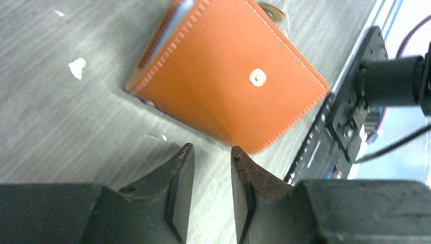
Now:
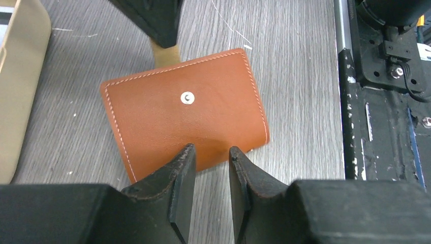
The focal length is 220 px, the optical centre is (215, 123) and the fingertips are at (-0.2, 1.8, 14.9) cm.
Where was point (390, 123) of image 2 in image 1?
[321, 163]
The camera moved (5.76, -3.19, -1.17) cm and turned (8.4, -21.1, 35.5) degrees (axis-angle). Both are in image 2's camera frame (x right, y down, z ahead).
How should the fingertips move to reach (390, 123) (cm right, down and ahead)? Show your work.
Same point in image 1: (321, 163)
Lens distortion: small
With the camera's turn undone = (321, 163) rotated by (-8.4, 21.1, -35.5) degrees = (465, 89)
Parallax in x = 465 - 390 = 75 px
Pixels from centre = 465 - 215 = 250 px
Depth = (focal length * move right - pixels from centre * move ahead) / parallax = (220 * 5.76 - 250 * (-1.17)) / 75 = (1267.2 - (-292.5)) / 75 = 1559.7 / 75 = 20.8 cm
Right of the camera ~ 16.7 cm
Down from the camera ~ 0.0 cm
Offset = (right, down, depth) - fingertips = (16.7, 0.0, 20.8) - (-0.2, 1.8, 14.9) = (16.9, -1.8, 5.9) cm
Is that point where the fingertips would close? no
